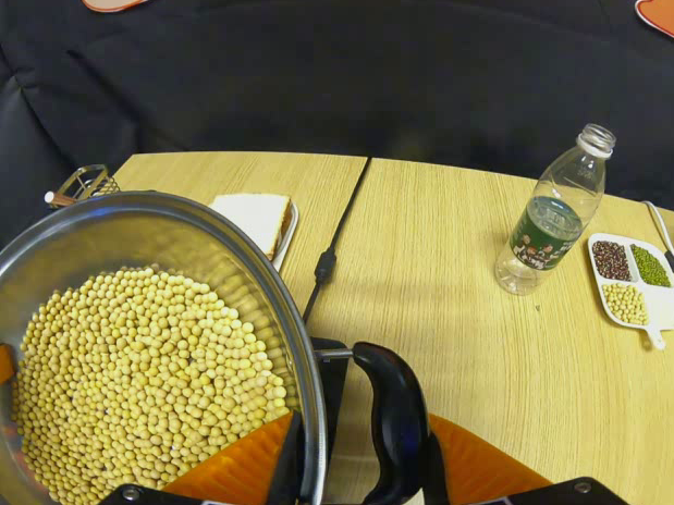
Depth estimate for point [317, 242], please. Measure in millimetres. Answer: Depth: 423 mm.
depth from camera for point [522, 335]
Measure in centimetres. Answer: About 32.1 cm from the camera.
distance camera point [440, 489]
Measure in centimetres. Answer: The camera is 8.0 cm from point [440, 489].
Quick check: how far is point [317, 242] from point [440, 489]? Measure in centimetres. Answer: ~35.9 cm
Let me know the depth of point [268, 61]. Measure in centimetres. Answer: It's 40.1 cm away.
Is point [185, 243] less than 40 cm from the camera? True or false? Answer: True.
